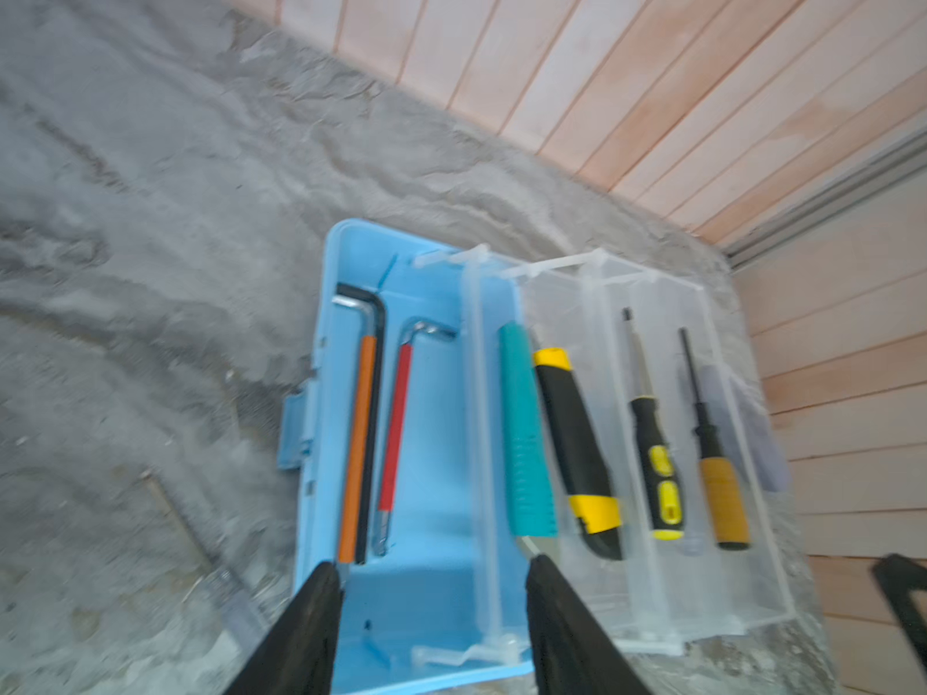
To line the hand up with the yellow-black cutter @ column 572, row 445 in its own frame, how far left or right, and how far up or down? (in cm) 10.1 centimetres right, 8.4 centimetres down
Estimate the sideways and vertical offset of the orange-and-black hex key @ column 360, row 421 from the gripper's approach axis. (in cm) 5.1 centimetres left, 8.5 centimetres down
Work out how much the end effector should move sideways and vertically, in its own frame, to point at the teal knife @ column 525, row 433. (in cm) 6.5 centimetres right, 7.0 centimetres down
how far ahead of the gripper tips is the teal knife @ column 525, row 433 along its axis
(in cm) around 14.9 centimetres
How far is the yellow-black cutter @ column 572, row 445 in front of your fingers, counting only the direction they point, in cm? around 15.4 centimetres
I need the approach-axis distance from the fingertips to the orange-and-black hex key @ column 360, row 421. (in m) around 0.184 metres
